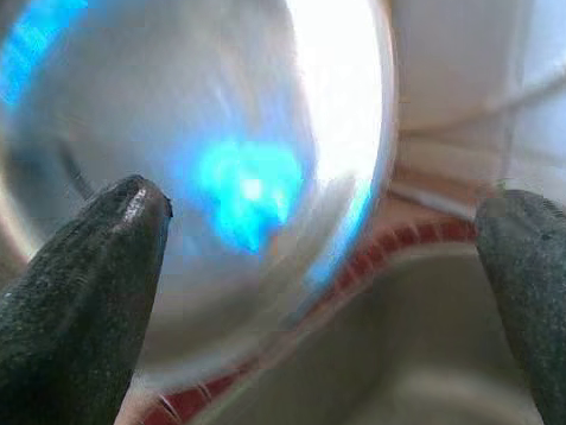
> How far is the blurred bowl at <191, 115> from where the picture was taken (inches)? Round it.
6 in
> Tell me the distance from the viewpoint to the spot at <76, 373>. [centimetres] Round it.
6 cm
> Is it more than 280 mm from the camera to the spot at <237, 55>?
no
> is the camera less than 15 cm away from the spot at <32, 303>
yes
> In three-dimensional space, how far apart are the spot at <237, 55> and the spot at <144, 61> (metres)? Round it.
0.03 m
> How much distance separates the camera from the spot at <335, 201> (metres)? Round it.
0.14 m
